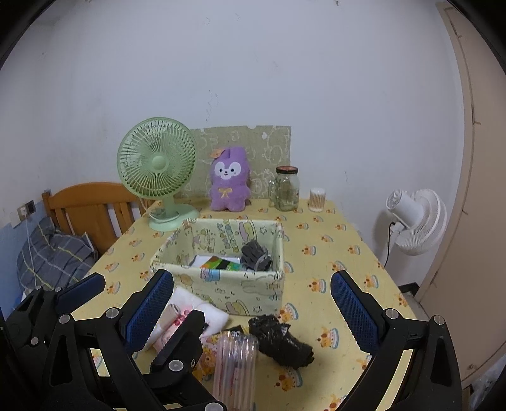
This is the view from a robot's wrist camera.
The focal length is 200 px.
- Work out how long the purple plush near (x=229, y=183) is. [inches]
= 8.7
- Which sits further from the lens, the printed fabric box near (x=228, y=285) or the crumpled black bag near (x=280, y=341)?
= printed fabric box
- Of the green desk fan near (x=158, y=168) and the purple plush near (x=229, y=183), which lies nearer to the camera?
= green desk fan
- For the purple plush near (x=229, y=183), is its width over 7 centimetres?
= yes
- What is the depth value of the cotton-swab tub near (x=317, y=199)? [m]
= 0.620
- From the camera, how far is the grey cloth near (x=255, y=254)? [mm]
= 353
